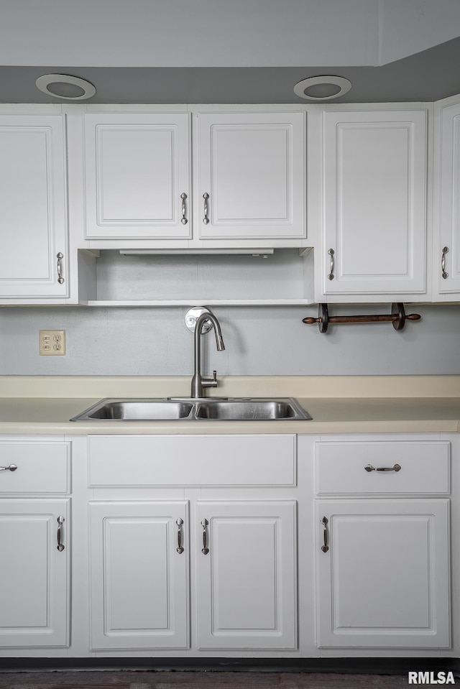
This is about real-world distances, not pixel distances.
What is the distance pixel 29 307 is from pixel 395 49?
1.80 m

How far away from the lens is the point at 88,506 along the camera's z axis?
165 cm

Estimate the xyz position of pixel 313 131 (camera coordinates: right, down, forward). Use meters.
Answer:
(0.33, -0.84, 1.92)

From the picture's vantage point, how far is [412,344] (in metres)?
2.26

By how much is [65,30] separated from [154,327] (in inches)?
46.5

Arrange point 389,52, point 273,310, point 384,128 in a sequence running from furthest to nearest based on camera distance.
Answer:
point 273,310
point 384,128
point 389,52

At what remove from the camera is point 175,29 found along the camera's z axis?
1631 millimetres

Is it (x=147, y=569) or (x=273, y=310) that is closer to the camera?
(x=147, y=569)

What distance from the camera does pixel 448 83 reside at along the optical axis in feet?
5.89

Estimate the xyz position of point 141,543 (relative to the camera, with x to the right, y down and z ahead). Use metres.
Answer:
(-0.30, 0.67, 1.65)

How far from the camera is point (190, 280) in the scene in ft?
7.41

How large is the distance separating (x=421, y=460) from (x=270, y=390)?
2.46ft

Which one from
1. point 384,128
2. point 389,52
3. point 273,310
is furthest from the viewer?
point 273,310

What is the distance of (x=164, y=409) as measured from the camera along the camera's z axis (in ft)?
6.94

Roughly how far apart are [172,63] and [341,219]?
0.83 meters

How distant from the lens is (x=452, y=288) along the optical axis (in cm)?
192

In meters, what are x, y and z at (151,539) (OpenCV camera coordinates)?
(-0.27, 0.66, 1.65)

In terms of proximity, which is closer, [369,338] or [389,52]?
[389,52]

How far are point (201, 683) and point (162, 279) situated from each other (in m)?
1.59

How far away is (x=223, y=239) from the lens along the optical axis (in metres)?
1.94

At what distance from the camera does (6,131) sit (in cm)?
191

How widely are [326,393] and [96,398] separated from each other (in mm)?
1042
